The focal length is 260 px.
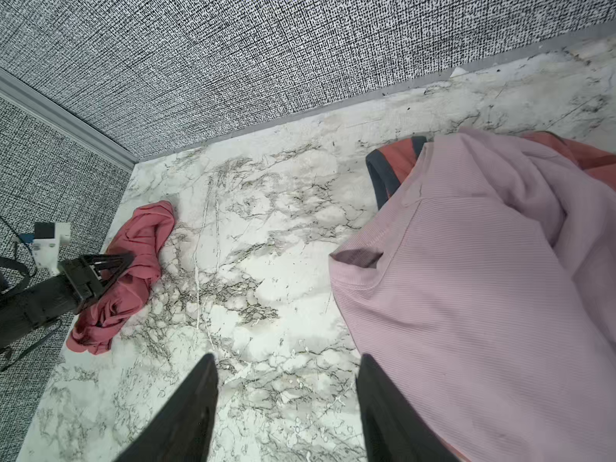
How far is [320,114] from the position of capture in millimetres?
441

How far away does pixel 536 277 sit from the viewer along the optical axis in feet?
0.588

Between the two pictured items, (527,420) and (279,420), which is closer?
(527,420)

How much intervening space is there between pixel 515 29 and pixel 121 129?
792 millimetres

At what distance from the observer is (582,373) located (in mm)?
164

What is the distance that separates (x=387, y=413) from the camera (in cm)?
7.1

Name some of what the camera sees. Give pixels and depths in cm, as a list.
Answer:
- pale lilac-pink garment [469, 280]: 20.3 cm
- dark grey-blue strip [381, 171]: 33.5 cm
- cloth [141, 240]: 47.8 cm

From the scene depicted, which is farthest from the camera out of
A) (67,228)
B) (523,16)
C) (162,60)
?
(162,60)

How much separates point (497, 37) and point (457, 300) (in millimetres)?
342

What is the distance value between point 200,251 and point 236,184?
0.438 ft

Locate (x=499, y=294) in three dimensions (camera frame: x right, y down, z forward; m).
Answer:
(0.132, 0.041, 0.191)

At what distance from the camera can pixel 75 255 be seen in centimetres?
62.2

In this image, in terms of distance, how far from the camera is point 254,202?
17.30 inches

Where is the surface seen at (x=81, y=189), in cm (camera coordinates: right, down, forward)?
(-59.7, -10.1, 63.5)

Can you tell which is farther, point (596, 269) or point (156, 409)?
point (156, 409)

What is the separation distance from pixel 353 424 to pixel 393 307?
0.421 feet

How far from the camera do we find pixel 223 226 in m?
0.452

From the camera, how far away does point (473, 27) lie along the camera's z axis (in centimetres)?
34.1
